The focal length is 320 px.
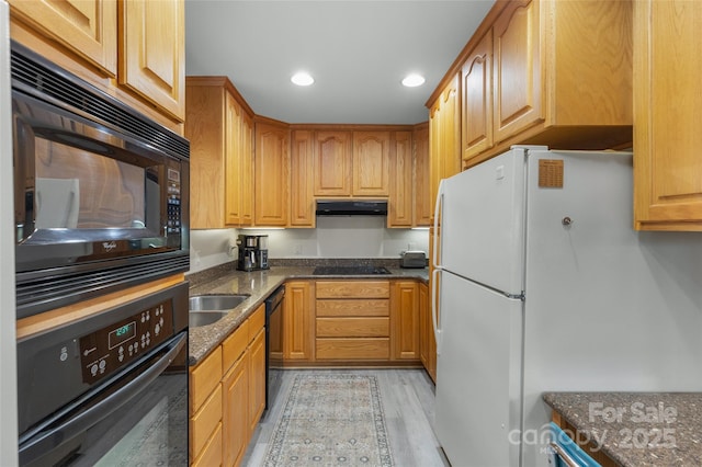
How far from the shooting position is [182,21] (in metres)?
1.09

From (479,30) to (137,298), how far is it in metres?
1.95

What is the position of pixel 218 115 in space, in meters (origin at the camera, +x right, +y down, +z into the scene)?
(-0.95, -0.85, 2.30)

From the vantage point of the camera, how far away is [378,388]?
8.85 feet

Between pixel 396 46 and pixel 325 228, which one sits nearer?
pixel 396 46

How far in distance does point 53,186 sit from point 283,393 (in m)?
2.48

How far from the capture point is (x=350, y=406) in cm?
240

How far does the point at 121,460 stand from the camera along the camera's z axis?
2.38ft

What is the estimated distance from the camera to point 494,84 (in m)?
1.59

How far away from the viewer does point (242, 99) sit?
8.76 ft

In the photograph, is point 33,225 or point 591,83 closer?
point 33,225

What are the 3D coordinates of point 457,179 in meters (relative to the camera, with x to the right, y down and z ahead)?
(0.56, -0.29, 1.68)

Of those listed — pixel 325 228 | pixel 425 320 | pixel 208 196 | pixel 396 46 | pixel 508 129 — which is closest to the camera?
pixel 508 129

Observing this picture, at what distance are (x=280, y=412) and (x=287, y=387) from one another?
1.24 ft

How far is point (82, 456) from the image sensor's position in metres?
0.61

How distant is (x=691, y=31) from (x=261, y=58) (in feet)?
6.48

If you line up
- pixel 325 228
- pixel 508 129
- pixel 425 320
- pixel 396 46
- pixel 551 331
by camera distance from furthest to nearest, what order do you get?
1. pixel 325 228
2. pixel 425 320
3. pixel 396 46
4. pixel 508 129
5. pixel 551 331

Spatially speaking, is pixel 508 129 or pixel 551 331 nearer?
pixel 551 331

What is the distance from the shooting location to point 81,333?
0.60 meters

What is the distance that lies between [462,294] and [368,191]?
198 cm

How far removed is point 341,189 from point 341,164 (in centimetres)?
25

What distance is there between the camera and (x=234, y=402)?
5.09 feet

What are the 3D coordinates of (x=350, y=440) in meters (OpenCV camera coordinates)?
(0.00, 1.31, 2.02)
